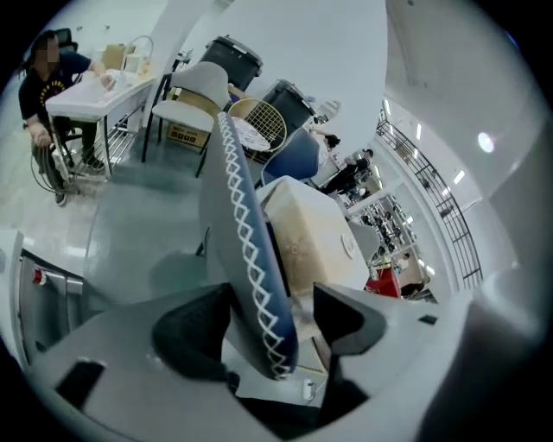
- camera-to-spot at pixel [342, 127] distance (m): 2.28
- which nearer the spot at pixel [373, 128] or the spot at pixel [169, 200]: spot at pixel [169, 200]
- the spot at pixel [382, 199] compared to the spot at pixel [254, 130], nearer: spot at pixel [254, 130]
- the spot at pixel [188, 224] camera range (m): 0.78
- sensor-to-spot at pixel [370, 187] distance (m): 4.24
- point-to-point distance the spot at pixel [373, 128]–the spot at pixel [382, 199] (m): 2.72
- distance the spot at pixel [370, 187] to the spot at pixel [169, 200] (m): 5.73
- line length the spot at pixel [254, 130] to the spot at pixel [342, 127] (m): 2.40
